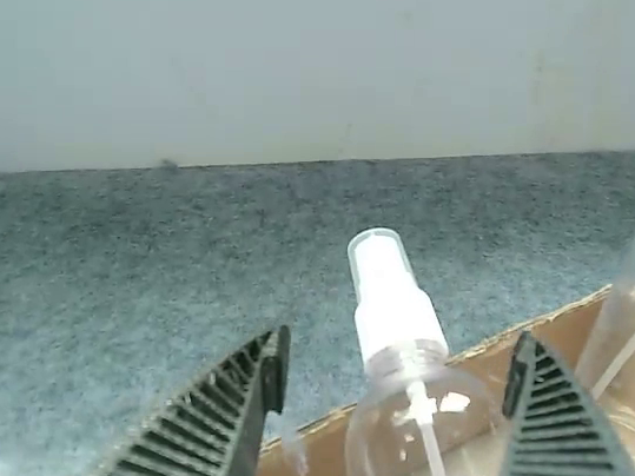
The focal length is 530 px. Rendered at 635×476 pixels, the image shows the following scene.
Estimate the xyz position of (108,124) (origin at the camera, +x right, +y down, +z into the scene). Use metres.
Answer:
(-0.121, -0.066, 0.313)

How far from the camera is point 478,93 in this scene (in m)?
0.319

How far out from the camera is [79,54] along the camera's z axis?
288mm

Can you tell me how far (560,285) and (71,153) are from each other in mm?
280

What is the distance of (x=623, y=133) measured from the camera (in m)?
0.344

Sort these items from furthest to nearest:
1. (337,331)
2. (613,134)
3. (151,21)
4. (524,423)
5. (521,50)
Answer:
(613,134) → (521,50) → (151,21) → (337,331) → (524,423)

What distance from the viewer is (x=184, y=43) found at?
0.946 ft

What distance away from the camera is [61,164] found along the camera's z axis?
1.069 feet

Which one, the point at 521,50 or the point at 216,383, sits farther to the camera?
the point at 521,50

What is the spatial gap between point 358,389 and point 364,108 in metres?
0.181

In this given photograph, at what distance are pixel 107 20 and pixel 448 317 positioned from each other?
22.6 cm

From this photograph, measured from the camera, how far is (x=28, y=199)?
0.296 meters

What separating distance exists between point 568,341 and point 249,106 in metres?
0.215

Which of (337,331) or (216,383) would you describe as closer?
(216,383)

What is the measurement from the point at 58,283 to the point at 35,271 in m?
0.015

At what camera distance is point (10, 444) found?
7.09 inches

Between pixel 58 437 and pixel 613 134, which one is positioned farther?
pixel 613 134

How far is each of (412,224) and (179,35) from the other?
0.160 metres

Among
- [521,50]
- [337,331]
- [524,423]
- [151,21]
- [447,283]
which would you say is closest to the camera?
[524,423]

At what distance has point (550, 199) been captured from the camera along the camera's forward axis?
29.9 centimetres

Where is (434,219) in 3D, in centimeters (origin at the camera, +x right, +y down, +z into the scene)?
(6.2, -1.0, 28.1)

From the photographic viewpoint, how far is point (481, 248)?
0.263m

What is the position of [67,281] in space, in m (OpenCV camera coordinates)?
(-0.113, 0.019, 0.244)
